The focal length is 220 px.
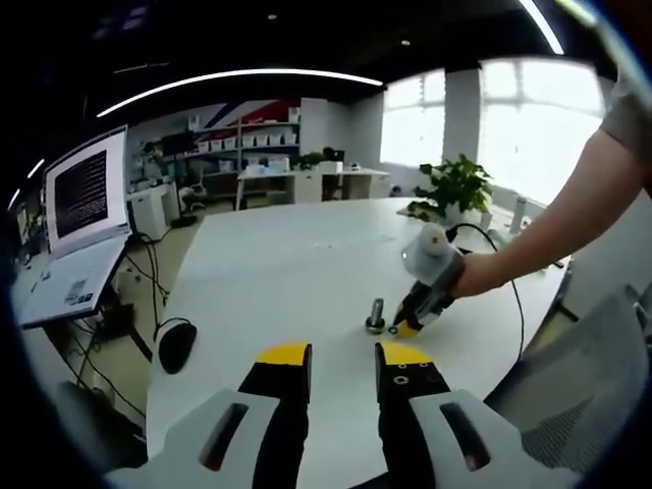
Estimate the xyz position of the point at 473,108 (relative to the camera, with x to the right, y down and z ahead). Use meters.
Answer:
(1.728, -1.827, 1.945)

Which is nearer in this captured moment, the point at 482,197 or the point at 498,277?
the point at 498,277

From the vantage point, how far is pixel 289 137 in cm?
473.9

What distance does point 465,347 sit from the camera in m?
0.317

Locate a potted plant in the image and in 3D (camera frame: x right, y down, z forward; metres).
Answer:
(449,189), at (0.512, -0.277, 0.885)

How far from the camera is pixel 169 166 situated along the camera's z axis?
267.7cm

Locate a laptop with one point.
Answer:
[71, 229]

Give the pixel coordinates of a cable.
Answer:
(486, 234)

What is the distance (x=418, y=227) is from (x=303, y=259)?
1.818 feet

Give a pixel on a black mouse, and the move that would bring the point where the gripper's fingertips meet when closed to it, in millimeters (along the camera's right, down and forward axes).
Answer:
(175, 350), offset (-270, 118, 127)

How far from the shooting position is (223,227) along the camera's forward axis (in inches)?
32.55

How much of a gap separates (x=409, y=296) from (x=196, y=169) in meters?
5.614

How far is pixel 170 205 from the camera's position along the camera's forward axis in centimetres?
279.5

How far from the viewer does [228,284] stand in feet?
1.550

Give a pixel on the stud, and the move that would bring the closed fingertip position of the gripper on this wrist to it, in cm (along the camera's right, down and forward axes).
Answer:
(376,315), offset (6.5, 6.2, 23.0)

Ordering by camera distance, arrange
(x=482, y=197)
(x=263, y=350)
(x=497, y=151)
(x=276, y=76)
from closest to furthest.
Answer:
(x=263, y=350) → (x=482, y=197) → (x=497, y=151) → (x=276, y=76)

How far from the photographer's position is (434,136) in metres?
2.863

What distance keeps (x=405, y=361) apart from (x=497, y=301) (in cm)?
51.3

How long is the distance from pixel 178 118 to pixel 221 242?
221.88 inches

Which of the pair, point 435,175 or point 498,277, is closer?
point 498,277

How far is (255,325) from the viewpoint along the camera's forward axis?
364mm

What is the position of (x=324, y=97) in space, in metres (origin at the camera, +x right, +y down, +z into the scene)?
(-0.409, -4.082, 4.734)
